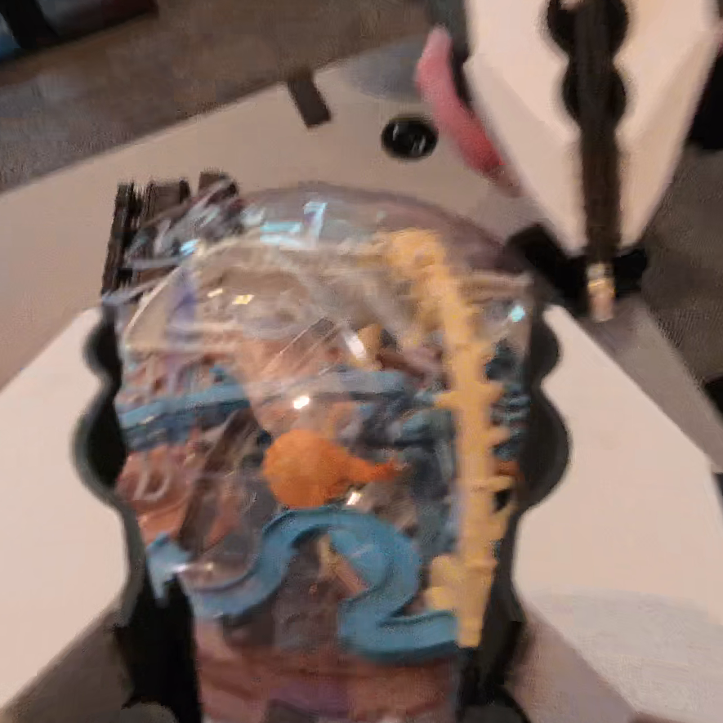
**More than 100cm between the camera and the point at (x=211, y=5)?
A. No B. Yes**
B.

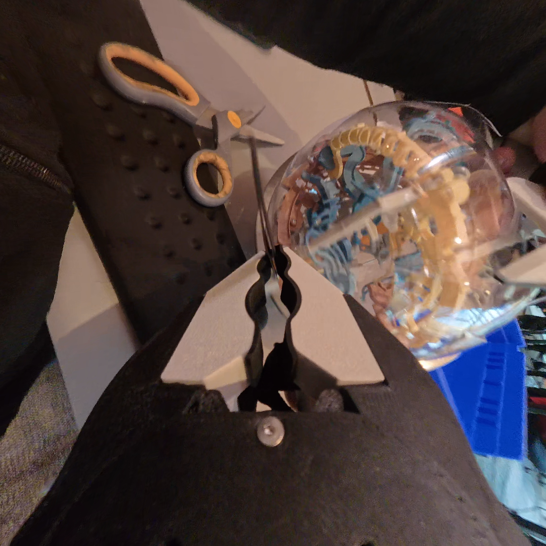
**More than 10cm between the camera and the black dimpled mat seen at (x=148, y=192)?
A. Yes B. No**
A.

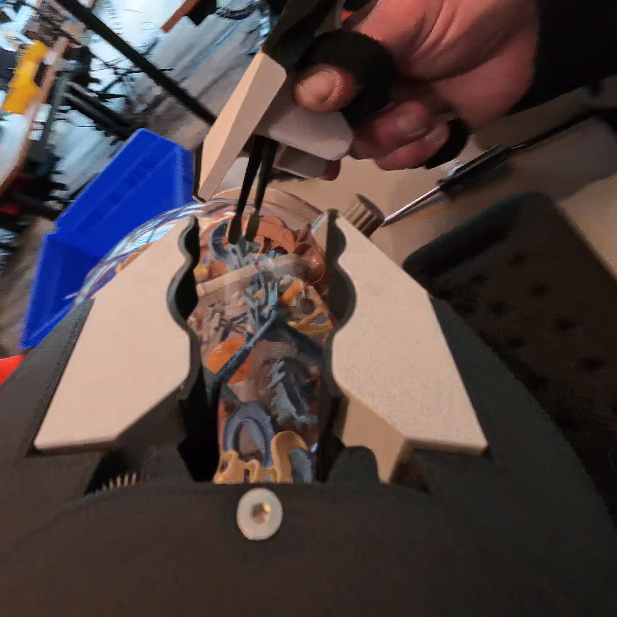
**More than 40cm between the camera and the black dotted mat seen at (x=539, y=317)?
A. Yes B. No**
B.

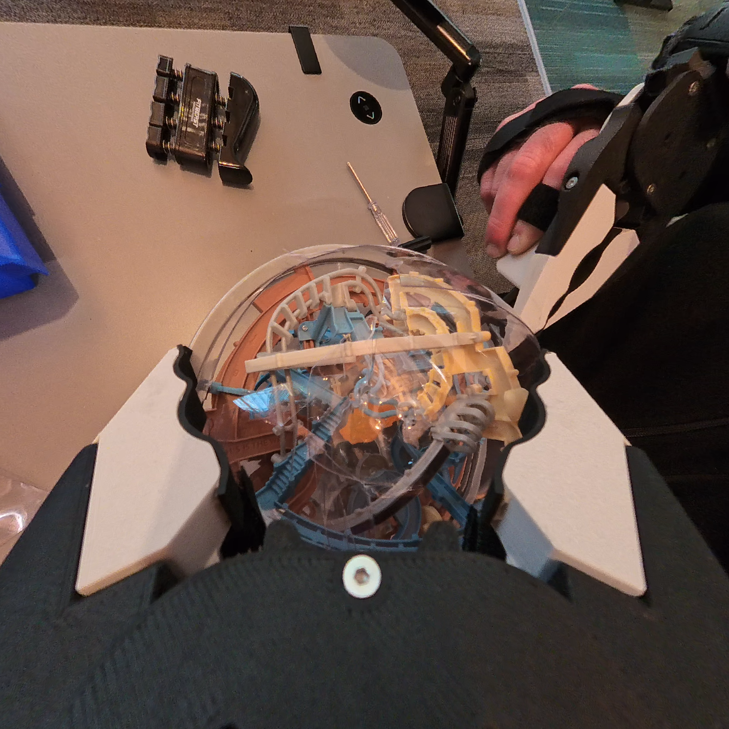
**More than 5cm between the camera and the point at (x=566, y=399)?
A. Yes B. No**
A.

